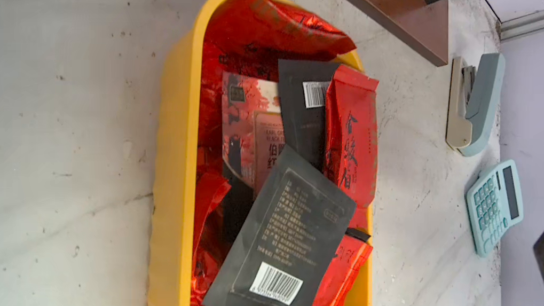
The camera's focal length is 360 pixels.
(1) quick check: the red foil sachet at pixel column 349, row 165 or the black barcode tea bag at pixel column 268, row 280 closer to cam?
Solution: black barcode tea bag
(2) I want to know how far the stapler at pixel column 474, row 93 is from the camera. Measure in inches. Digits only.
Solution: 21.6
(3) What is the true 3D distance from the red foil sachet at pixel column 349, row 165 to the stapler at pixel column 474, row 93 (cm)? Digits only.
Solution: 41.4
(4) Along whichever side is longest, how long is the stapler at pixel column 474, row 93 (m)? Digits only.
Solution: 0.130
